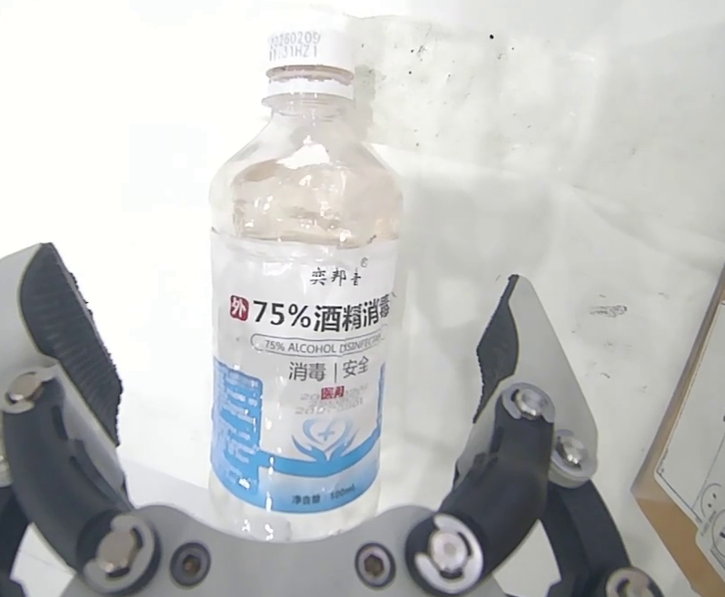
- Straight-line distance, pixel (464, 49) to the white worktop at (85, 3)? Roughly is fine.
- 163 millimeters
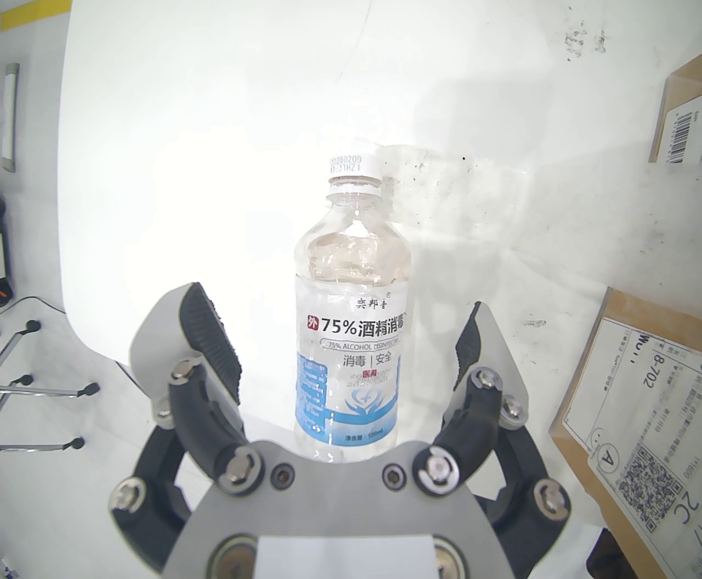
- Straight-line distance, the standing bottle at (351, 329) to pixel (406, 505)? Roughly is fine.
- 82 millimeters
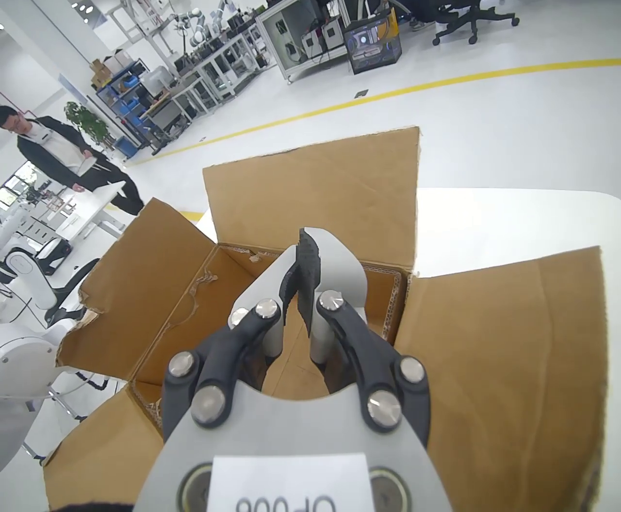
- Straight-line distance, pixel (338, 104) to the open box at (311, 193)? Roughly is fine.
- 2347 millimeters
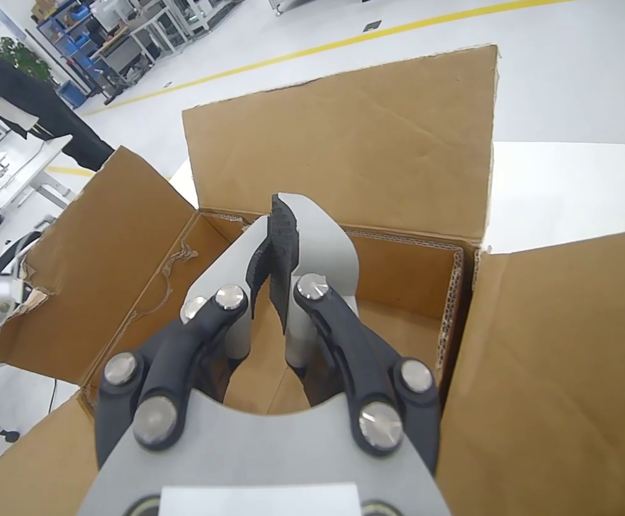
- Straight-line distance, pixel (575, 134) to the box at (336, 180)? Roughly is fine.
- 1254 millimeters
